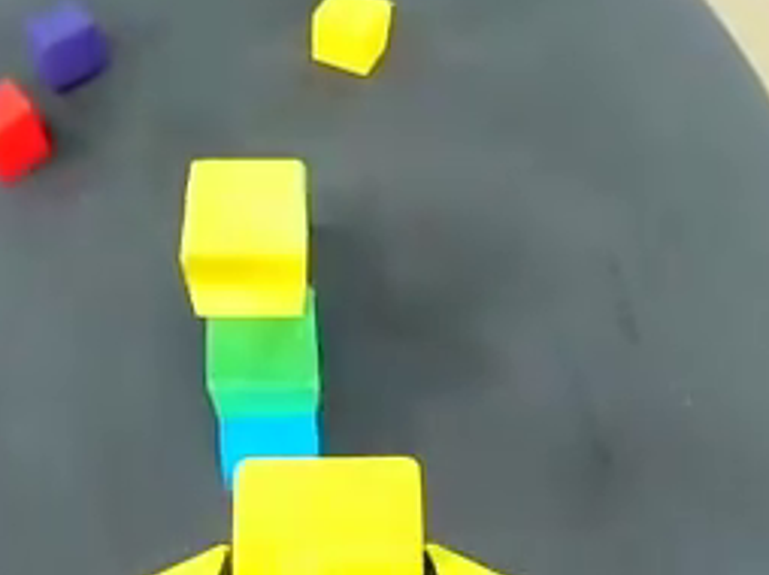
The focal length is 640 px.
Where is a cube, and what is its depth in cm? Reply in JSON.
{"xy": [325, 543], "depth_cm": 10.0}
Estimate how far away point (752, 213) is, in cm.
29.1
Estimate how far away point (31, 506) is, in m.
0.202
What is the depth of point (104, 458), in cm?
21.3
